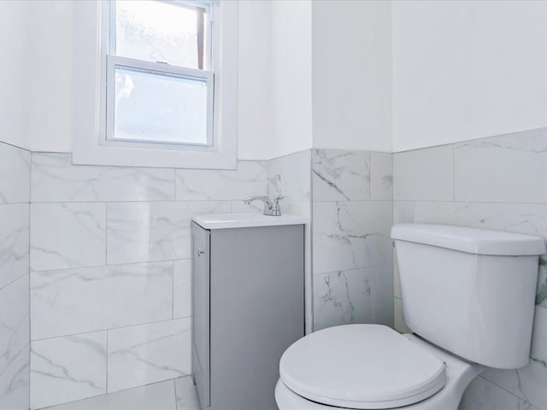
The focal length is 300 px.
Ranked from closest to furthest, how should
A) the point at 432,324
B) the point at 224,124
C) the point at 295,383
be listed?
the point at 295,383 < the point at 432,324 < the point at 224,124

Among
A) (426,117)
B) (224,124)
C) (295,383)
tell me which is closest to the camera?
(295,383)

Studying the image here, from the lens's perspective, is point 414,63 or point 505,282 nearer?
point 505,282

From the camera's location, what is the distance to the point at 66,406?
4.34ft

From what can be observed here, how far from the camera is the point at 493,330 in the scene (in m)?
0.86

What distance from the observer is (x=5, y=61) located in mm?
1088

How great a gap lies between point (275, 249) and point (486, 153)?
83 cm

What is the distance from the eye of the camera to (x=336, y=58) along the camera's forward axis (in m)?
1.31

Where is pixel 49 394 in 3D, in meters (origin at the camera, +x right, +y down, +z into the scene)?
(-0.97, 0.82, 1.31)

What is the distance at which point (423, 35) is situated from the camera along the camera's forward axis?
1272 millimetres

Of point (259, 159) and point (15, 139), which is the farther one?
point (259, 159)

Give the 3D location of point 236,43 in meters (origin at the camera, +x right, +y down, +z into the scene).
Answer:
(-0.20, -0.87, 1.64)

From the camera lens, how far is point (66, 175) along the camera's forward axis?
1.34 m

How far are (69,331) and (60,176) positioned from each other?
2.27 ft

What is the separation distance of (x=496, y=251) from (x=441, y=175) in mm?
436

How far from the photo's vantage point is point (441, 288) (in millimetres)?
967

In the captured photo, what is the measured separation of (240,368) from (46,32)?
1.64 metres

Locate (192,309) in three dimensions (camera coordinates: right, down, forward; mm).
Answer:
(-403, 523, 1509)

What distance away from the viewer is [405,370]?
0.81 m

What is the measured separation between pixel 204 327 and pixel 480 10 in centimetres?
151

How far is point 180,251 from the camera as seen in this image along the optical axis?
1.53m

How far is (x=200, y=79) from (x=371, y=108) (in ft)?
3.03

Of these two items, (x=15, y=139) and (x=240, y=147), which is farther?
(x=240, y=147)
